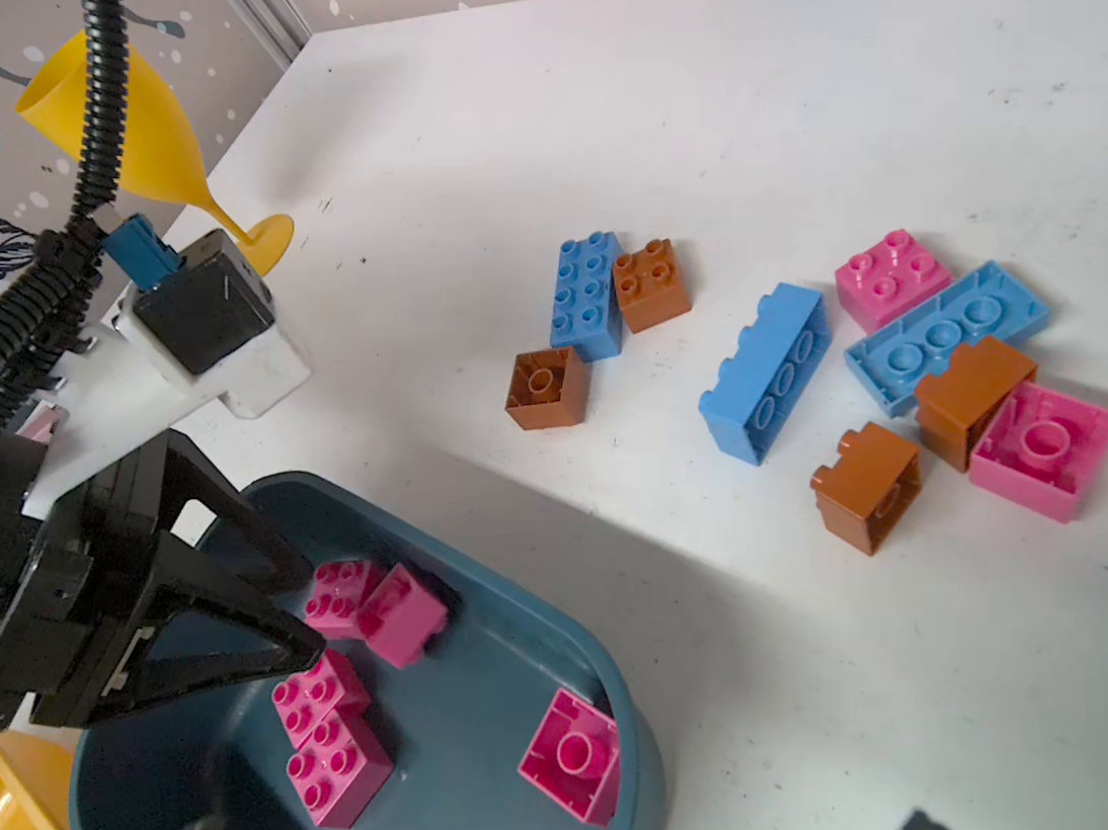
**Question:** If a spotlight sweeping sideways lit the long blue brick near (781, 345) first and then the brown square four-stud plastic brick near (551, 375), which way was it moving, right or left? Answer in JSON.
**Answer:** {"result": "left"}

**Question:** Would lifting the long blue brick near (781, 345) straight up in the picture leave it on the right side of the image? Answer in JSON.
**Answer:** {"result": "yes"}

